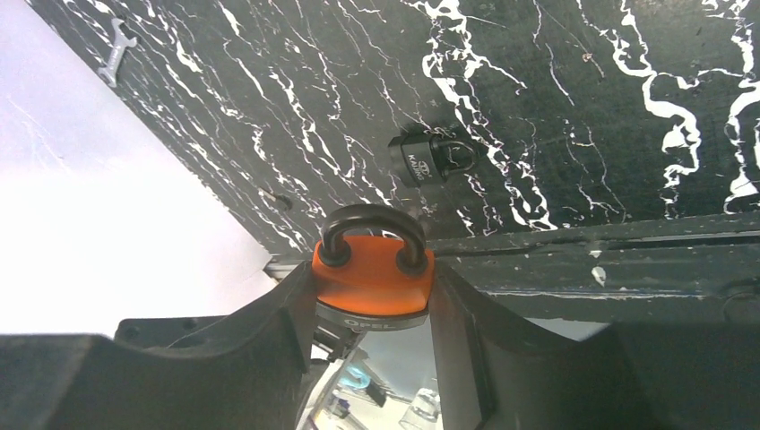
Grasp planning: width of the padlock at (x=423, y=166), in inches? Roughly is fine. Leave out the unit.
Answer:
2
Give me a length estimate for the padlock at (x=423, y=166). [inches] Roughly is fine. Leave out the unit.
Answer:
3
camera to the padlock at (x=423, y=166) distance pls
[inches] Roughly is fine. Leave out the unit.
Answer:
15
